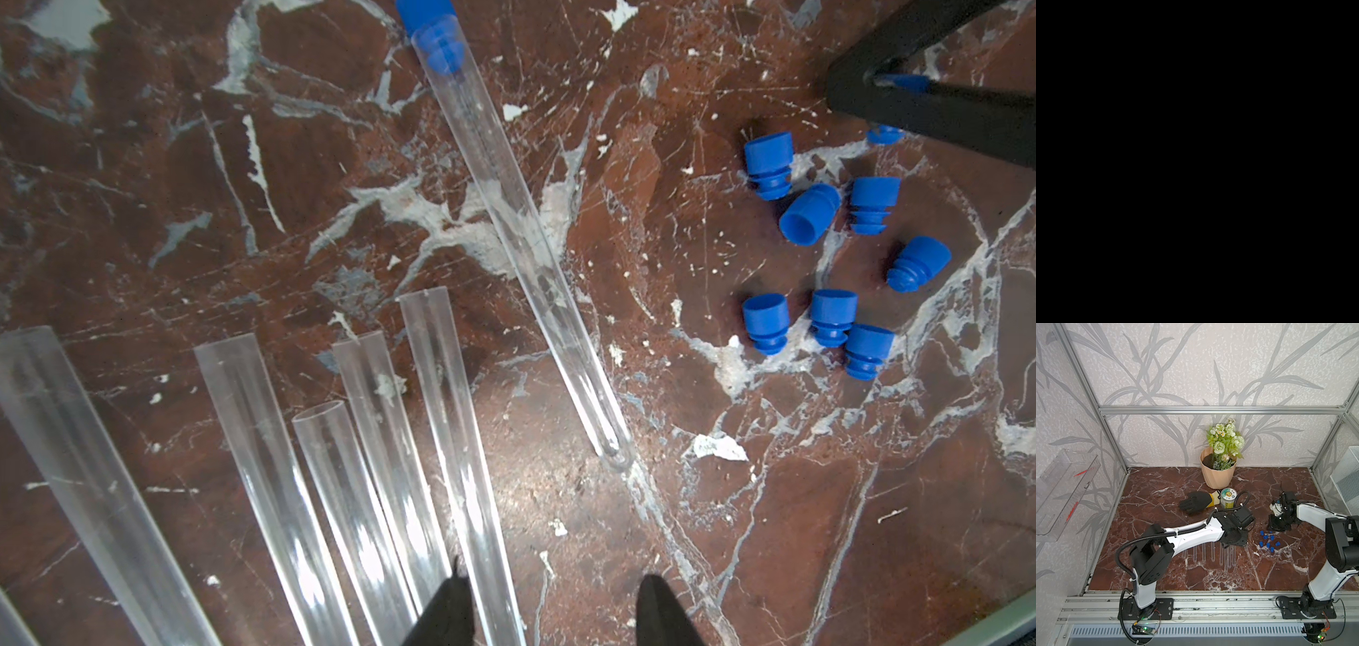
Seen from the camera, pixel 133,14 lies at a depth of 14 cm.
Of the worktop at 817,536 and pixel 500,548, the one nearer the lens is pixel 500,548.
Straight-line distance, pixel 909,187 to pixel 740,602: 19 cm.
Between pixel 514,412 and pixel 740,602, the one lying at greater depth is pixel 740,602.
